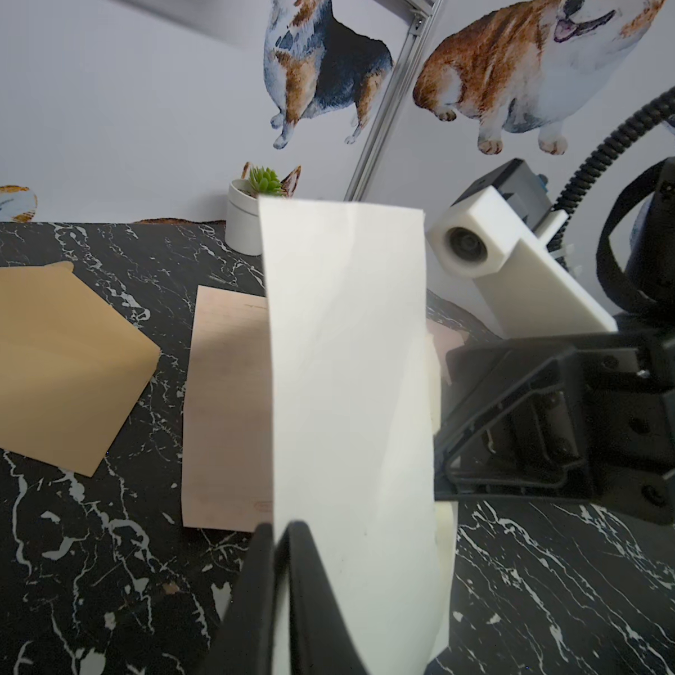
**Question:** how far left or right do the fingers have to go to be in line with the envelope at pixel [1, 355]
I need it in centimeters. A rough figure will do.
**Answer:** 23 centimeters to the left

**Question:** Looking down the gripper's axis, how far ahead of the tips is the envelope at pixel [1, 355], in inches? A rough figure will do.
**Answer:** 8 inches

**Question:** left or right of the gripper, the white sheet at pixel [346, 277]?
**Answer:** Right

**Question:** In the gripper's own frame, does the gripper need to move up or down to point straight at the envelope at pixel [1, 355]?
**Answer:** Down

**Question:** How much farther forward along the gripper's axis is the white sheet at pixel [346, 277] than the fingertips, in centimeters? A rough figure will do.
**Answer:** 3 centimeters

